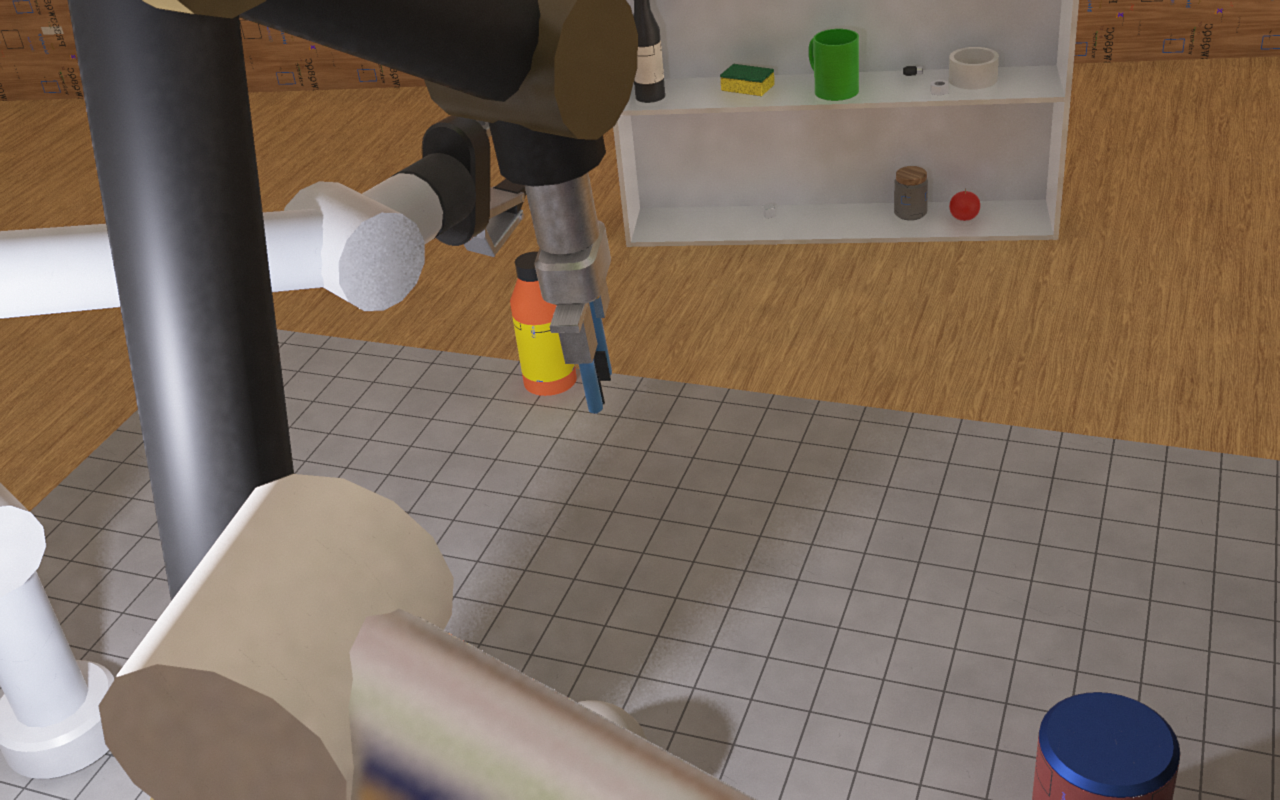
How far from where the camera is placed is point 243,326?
2.122 feet

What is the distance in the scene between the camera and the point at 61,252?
0.80 meters

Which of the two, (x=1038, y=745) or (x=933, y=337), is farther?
(x=933, y=337)

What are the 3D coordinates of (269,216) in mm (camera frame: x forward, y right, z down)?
(867, -223, -111)

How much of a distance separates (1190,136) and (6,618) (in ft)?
9.42

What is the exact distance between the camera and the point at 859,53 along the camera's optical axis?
9.345 feet

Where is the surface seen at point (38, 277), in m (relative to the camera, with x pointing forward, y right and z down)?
(0.798, -0.334, -0.068)

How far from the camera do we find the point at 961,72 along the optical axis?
9.006 ft

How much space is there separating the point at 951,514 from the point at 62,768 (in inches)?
26.23

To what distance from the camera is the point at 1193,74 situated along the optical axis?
11.266 feet

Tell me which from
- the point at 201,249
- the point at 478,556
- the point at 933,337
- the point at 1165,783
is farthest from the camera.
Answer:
the point at 933,337

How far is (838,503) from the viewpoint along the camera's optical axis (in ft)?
3.73

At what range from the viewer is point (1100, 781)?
2.499 feet

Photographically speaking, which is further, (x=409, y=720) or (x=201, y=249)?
(x=201, y=249)

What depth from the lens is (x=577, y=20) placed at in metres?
0.80

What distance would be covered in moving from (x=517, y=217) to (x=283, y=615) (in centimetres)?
64.2

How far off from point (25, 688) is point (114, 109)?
0.51 m
